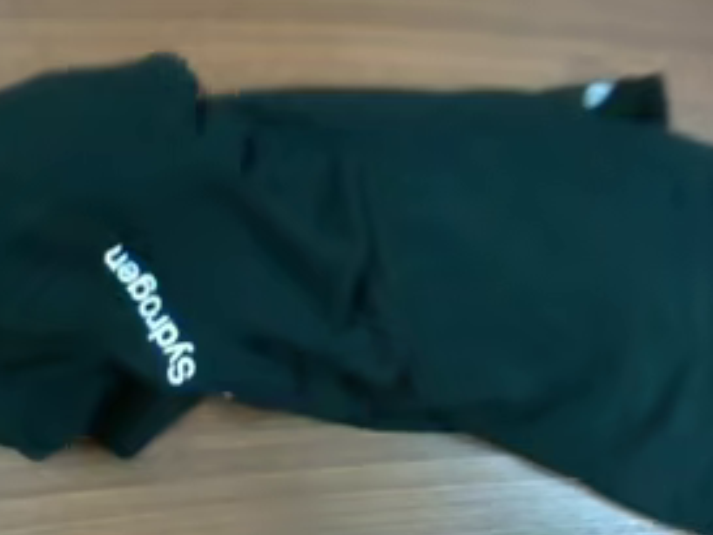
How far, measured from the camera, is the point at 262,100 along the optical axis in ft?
1.414

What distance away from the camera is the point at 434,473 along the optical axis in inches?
17.02

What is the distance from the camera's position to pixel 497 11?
1.625 ft

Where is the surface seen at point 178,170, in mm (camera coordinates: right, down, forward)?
(-80, -43, 374)

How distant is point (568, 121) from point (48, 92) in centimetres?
28.1

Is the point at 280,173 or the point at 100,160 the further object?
the point at 280,173

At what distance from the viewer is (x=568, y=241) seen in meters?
0.478

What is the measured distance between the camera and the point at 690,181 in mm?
498

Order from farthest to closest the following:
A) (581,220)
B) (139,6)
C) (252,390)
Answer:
1. (581,220)
2. (139,6)
3. (252,390)

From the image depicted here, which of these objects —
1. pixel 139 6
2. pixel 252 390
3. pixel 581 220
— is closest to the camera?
pixel 252 390

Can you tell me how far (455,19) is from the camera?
0.484m

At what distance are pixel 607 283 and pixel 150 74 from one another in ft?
0.876

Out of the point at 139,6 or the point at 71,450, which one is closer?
the point at 71,450

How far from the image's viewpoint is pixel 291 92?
439 millimetres

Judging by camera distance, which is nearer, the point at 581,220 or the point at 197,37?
the point at 197,37

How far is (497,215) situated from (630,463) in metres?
0.150

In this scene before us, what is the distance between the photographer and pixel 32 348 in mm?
317

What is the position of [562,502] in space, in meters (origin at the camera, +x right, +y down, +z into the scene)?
(0.105, 0.122, 0.456)

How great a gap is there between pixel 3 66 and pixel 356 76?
18.0 cm

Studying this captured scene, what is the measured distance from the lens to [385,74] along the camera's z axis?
46.3 centimetres

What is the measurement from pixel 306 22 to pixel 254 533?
0.262 meters

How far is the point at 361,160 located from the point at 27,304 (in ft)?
0.628

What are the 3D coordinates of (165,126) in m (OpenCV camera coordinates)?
(-0.087, -0.064, 0.381)
